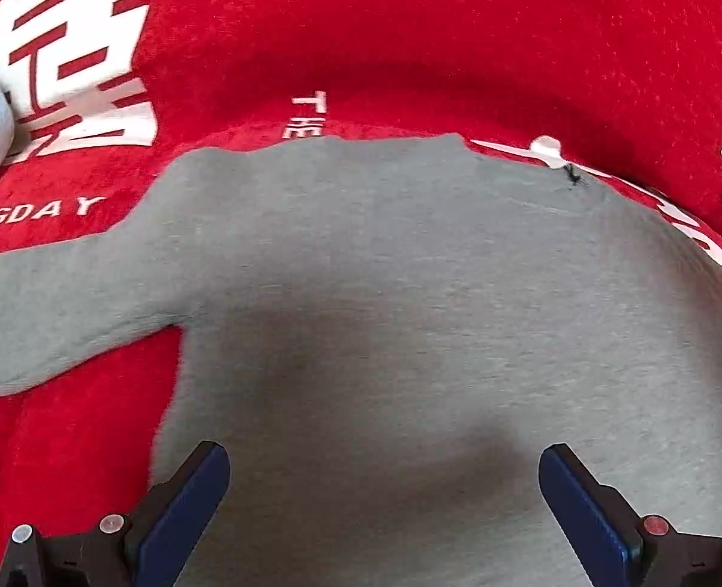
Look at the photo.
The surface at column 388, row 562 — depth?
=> about 105 mm
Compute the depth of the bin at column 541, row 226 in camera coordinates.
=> not visible
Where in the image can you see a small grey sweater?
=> column 409, row 318
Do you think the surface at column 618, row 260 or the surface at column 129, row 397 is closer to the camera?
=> the surface at column 129, row 397
